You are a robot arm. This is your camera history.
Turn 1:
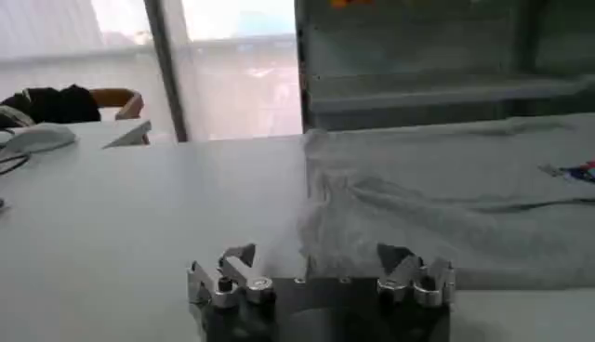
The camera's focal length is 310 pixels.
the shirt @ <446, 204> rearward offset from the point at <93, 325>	0.094 metres
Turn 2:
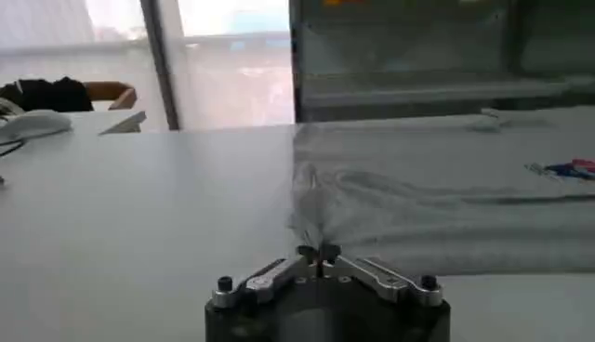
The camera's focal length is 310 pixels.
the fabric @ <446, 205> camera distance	0.263 metres
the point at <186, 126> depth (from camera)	1.723 metres
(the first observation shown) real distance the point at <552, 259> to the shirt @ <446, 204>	0.088 metres
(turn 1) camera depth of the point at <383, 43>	1.285 metres
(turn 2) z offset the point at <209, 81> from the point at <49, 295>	1.413 metres
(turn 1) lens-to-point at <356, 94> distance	1.068 metres
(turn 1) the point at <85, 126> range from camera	0.664 metres
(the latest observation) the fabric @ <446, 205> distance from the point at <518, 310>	0.103 metres
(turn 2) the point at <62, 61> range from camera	1.604 metres
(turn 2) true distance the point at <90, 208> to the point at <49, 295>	0.117 metres
